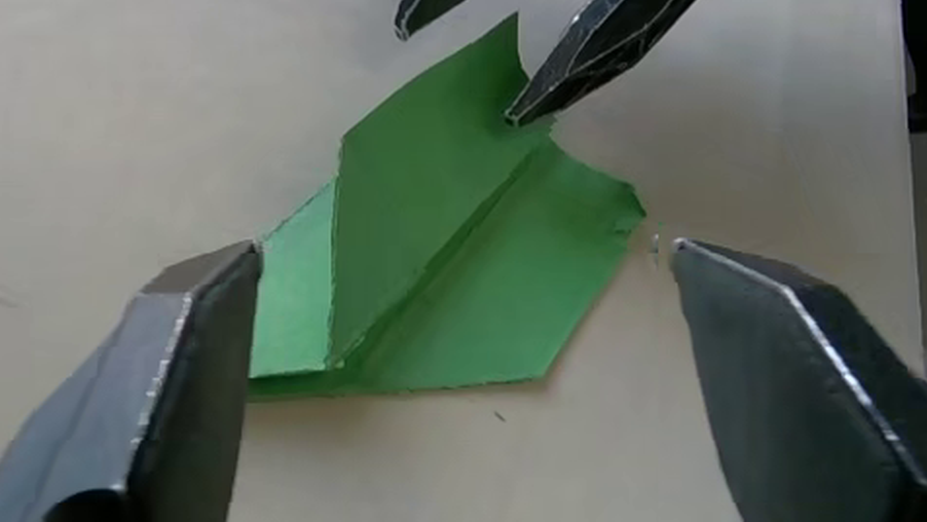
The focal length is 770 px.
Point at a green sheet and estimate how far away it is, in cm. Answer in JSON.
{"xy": [458, 246], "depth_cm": 20.4}
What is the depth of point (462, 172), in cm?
20.9
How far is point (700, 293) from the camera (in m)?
0.095
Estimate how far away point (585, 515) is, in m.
0.164
